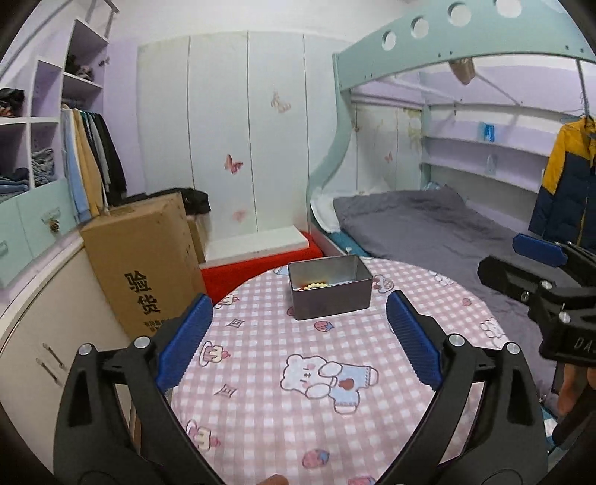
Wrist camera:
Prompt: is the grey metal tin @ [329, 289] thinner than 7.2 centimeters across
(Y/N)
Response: N

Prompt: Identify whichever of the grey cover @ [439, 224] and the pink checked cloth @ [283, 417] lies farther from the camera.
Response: The grey cover is deeper.

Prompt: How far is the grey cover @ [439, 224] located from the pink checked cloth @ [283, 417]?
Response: Somewhere around 130 centimeters.

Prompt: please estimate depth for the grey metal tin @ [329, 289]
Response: Around 37 centimeters.

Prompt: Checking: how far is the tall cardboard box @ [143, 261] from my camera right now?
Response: Its depth is about 74 centimeters.

